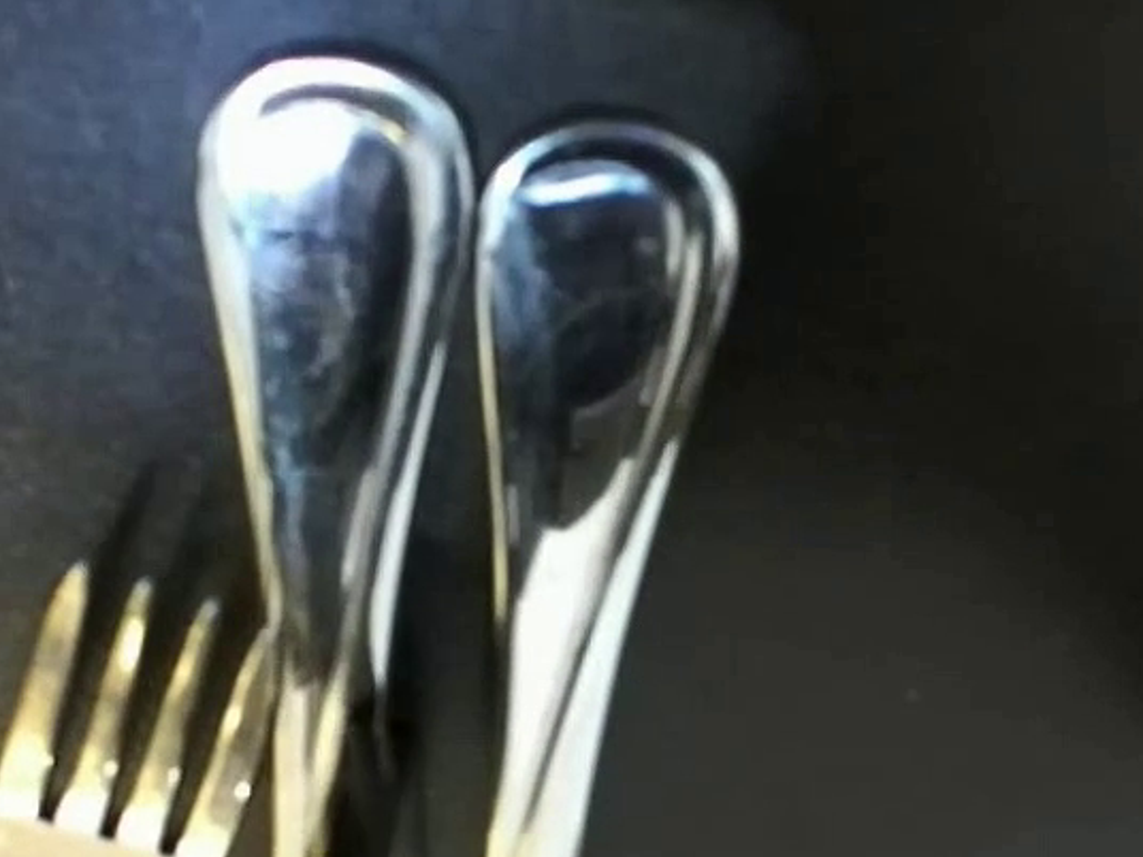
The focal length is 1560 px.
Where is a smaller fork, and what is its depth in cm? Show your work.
Location: (118, 823)
Edge pixels: (2, 746), (241, 820)
Apparent size = √((241 − 2)² + (820 − 746)²) = 250 px
Physical size ≈ 2.6 cm
Depth = focal length × physical size ÷ apparent size = 1560 × 2.6 ÷ 250 = 16.2 cm
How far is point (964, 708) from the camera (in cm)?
16.6
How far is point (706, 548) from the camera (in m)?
0.156
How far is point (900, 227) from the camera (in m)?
0.140
